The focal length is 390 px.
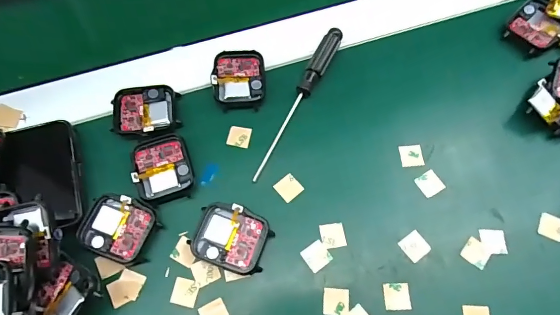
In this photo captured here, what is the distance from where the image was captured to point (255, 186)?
262 millimetres

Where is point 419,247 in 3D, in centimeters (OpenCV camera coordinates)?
(8.8, 5.7, 24.8)

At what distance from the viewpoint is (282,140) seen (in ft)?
0.906

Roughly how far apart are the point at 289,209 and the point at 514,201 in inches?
5.87

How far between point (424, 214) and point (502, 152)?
7.8 centimetres

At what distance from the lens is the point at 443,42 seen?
317mm

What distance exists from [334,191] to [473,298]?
0.105 m

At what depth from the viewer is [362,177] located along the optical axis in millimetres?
266

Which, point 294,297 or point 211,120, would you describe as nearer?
point 294,297

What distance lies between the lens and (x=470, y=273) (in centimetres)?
24.3

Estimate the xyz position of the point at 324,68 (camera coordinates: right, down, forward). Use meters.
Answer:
(0.033, -0.066, 0.288)

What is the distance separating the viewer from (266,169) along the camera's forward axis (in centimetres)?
26.8

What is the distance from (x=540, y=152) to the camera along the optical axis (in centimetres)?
27.6

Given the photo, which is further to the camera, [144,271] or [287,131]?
[287,131]

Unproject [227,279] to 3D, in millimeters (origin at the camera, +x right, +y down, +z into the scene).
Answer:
(-32, 75, 240)

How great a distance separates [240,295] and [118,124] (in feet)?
0.473

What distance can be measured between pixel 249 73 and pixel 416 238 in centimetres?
16.3

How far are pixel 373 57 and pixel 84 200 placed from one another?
233 mm

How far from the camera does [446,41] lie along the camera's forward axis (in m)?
0.318

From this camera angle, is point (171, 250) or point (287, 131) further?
point (287, 131)

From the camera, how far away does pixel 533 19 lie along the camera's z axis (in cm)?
30.9
